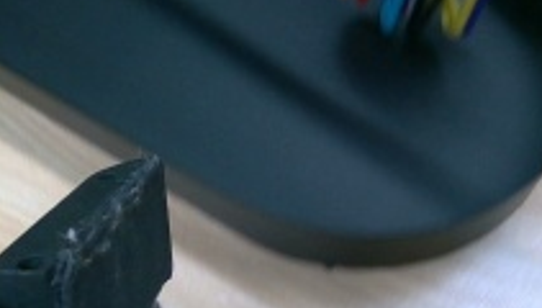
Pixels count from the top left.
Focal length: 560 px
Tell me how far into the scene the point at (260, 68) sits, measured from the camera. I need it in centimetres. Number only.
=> 21.5
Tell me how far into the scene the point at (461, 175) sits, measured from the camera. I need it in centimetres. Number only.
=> 18.5
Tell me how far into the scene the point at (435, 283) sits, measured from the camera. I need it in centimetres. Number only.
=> 16.9
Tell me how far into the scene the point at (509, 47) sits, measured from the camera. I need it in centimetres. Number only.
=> 21.1
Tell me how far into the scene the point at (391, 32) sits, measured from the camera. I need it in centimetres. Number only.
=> 20.6
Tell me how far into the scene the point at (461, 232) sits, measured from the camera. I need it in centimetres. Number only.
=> 15.6
